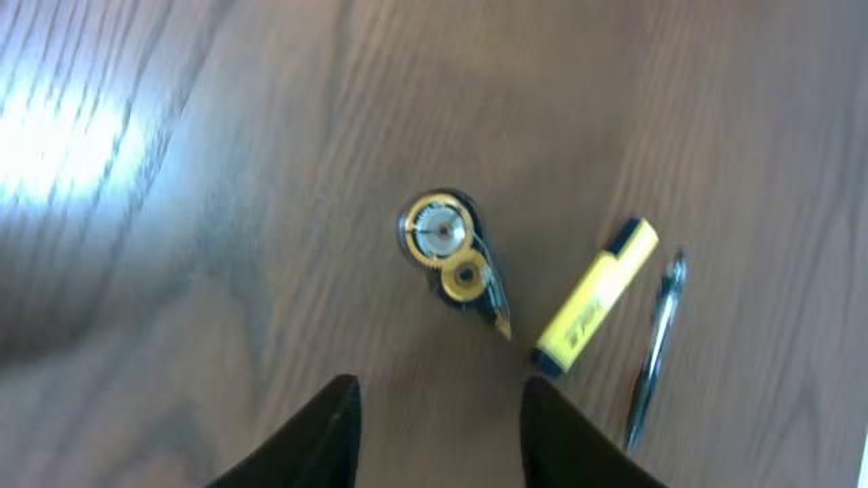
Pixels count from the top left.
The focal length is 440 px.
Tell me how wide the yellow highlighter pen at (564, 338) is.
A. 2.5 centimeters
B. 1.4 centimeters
A

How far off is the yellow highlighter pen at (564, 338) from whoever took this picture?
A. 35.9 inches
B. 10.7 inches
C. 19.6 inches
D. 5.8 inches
B

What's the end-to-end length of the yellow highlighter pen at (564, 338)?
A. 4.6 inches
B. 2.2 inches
A

